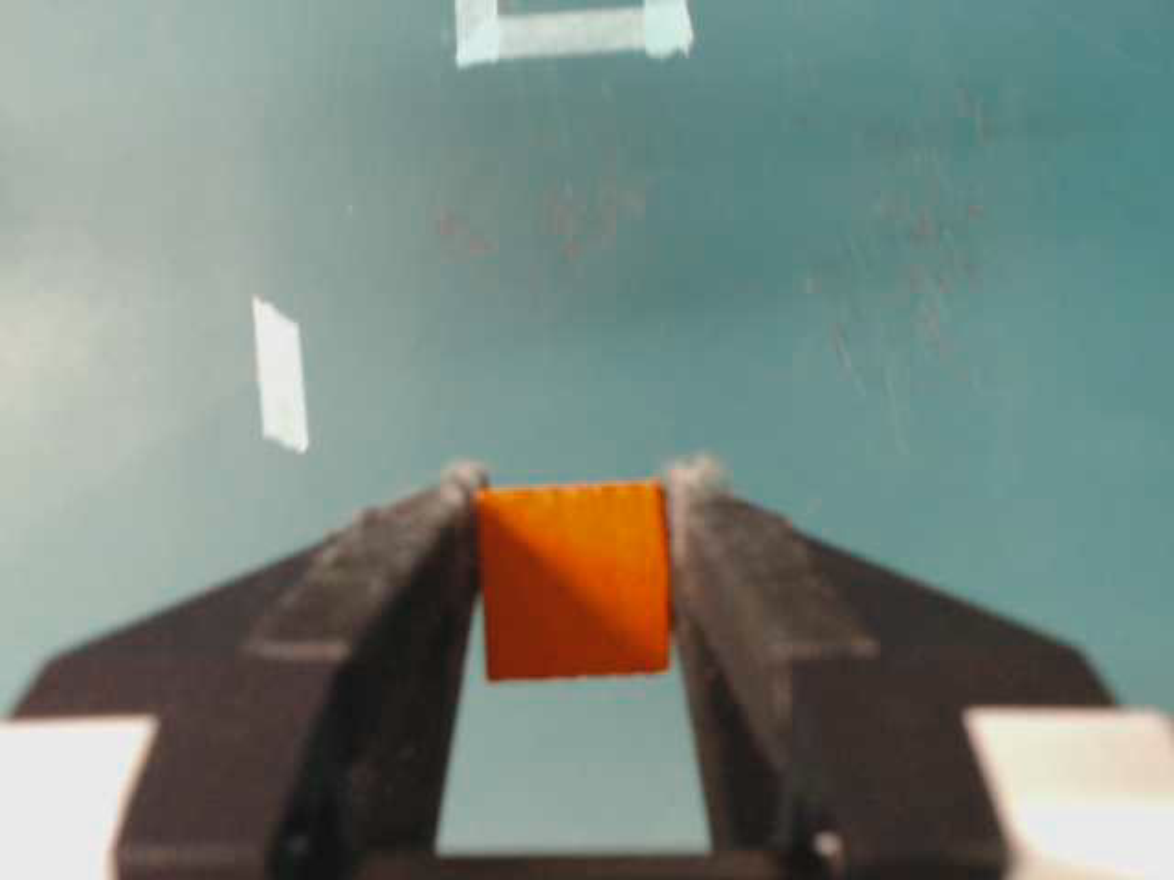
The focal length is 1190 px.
In this image, the depth of the block is roughly 0.15 m.
